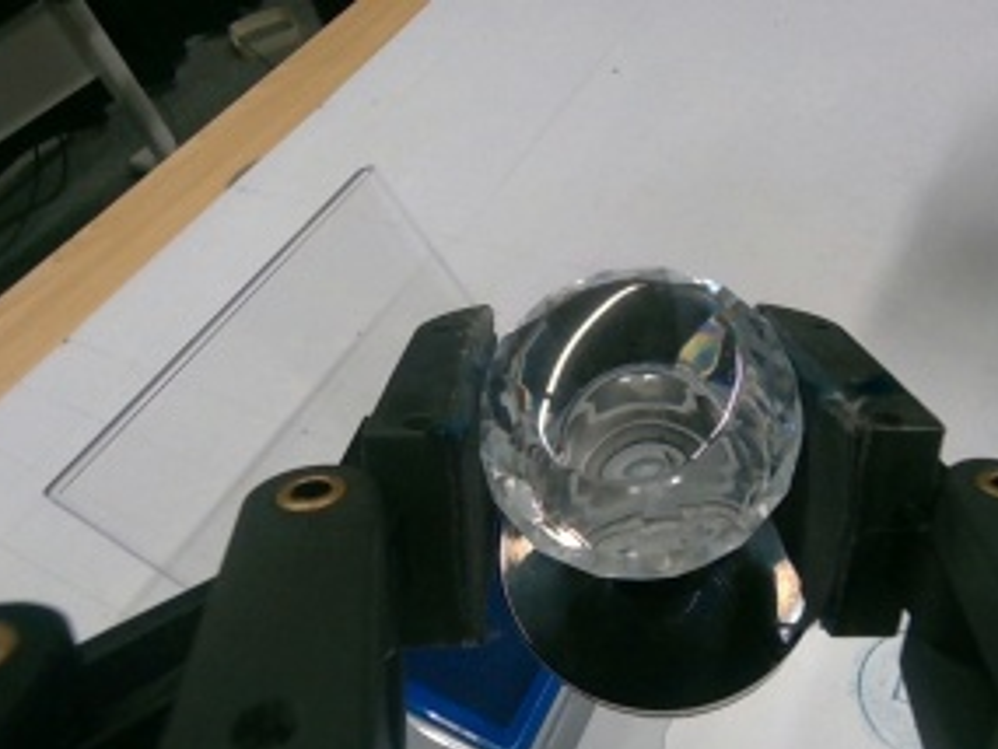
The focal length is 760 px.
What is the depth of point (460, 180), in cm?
39.2
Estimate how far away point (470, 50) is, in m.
0.468
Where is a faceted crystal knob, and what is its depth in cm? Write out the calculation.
Position in the image: (639, 397)
Opposite edges: (642, 271), (642, 579)
Size in the image = 579 − 271 = 308 px
Physical size ≈ 4.1 cm
Distance from the camera = focal length × physical size / size in the image = 760 × 4.1 / 308 = 10.1 cm
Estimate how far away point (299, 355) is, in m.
0.244
